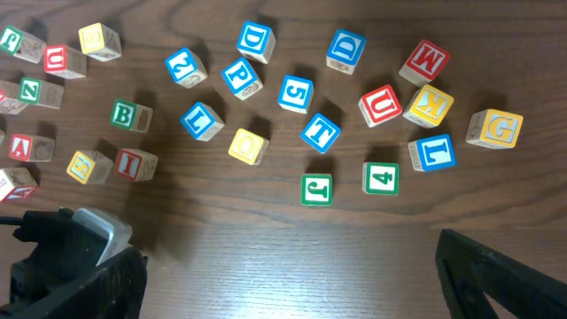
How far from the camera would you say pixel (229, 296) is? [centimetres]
Somewhere near 32.9 centimetres.
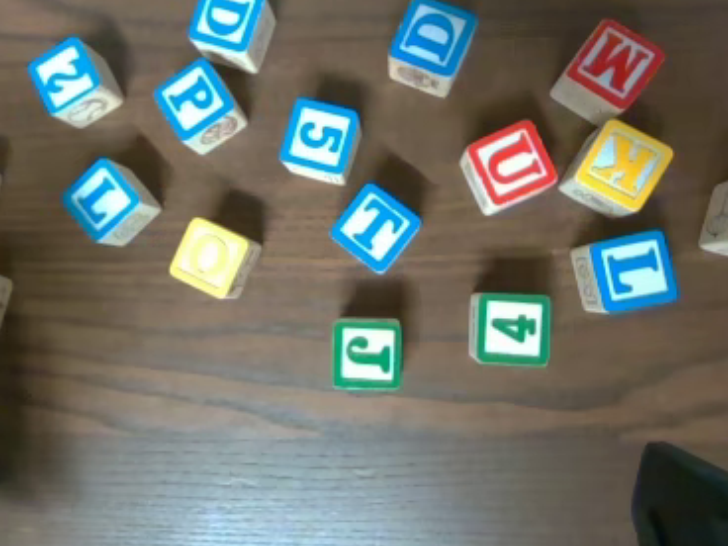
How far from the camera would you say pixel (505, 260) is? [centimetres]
Somewhere near 31.6 centimetres.
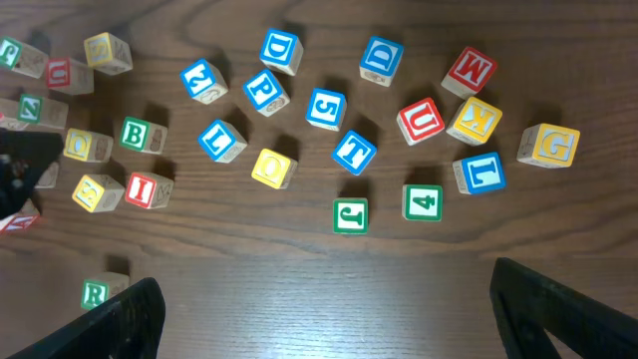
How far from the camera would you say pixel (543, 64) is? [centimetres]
Somewhere near 29.1 centimetres.
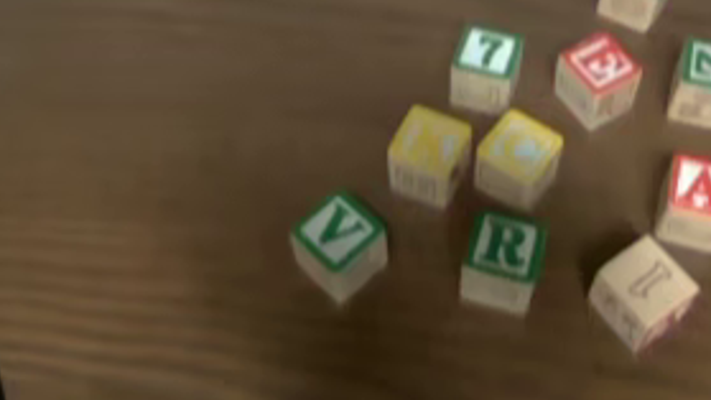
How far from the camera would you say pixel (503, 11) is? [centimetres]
Somewhere near 44.7 centimetres.
